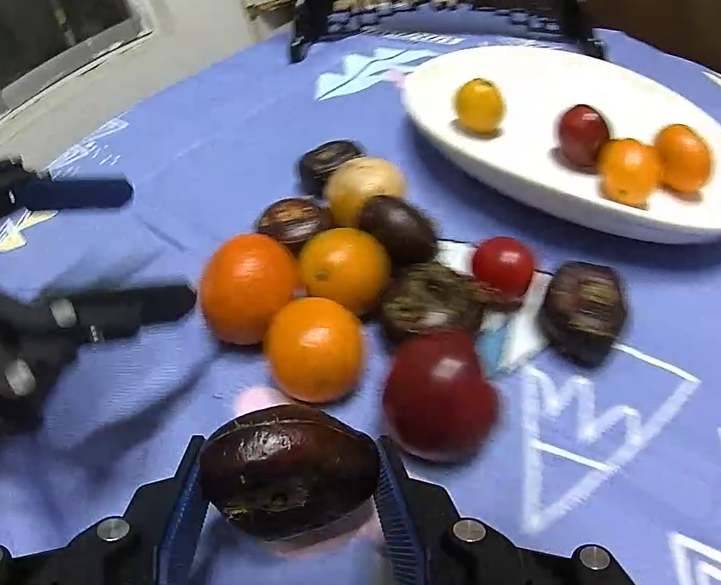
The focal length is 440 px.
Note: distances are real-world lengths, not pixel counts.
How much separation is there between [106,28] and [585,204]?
1.465m

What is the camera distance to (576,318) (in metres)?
0.153

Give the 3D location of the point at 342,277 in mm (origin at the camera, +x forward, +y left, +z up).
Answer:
(164, 7, 6)

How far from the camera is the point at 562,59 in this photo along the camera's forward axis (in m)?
0.323

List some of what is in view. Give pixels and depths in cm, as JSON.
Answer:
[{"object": "plate", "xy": [540, 194], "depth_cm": 18.8}]

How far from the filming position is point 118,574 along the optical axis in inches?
2.15

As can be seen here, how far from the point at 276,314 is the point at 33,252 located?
0.241 meters

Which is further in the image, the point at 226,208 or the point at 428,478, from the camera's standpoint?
the point at 226,208

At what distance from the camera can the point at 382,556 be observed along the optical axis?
117 mm

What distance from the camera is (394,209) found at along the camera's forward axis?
0.180 meters

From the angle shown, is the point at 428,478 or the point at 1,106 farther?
the point at 1,106

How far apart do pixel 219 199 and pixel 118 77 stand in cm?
118.2

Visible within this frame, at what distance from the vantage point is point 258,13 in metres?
1.308

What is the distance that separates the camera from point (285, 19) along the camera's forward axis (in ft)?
4.602

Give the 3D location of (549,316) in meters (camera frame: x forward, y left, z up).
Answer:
(0.162, -0.075, -0.008)

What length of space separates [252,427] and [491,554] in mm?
62

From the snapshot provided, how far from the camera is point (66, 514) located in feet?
0.412

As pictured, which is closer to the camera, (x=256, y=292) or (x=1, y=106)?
(x=256, y=292)
